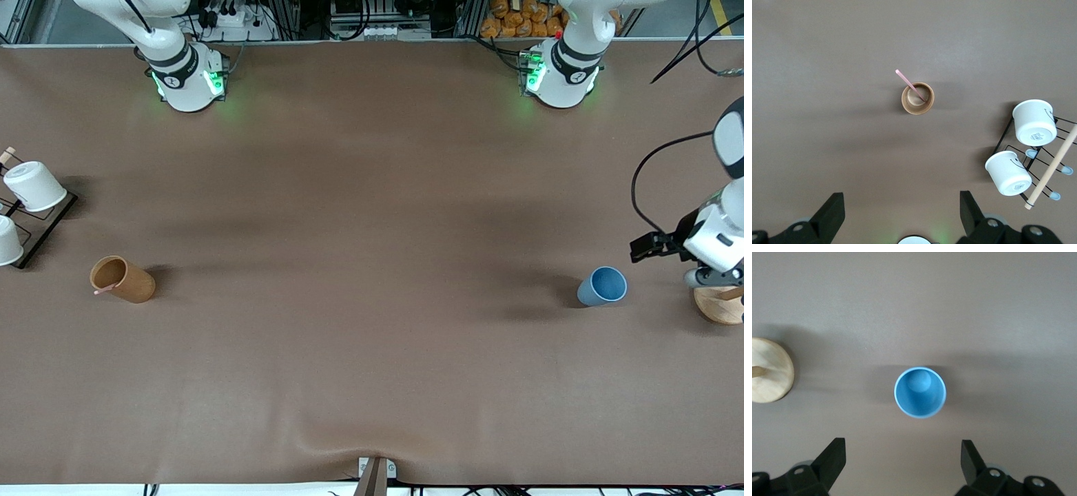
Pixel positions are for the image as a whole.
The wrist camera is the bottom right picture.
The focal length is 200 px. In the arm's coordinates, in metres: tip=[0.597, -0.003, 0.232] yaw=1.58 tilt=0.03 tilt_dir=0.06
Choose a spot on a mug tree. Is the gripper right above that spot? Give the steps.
Mug tree: pixel (771, 381)
Going straight down, the gripper lands at: (910, 394)
Offset right in the picture ≈ -0.275 m
Offset up in the picture ≈ 0.033 m
Picture right, in the arm's axes = (cos(yaw), sin(yaw)) = (cos(1.58), sin(1.58)) = (-0.009, 1.000)
Picture up, in the arm's axes = (-sin(yaw), cos(yaw)) = (-1.000, -0.009)
Move = offset right × picture right + offset up × picture up = -0.275 × (-0.009, 1.000) + 0.033 × (-1.000, -0.009) = (-0.031, -0.275) m
Goal = tip + move = (0.597, -0.003) + (-0.031, -0.275) = (0.566, -0.278) m
Length of the move = √((-0.031)² + (-0.275)²) = 0.277 m
Lined up (within 0.02 m)? 0.277 ≥ 0.02, so no
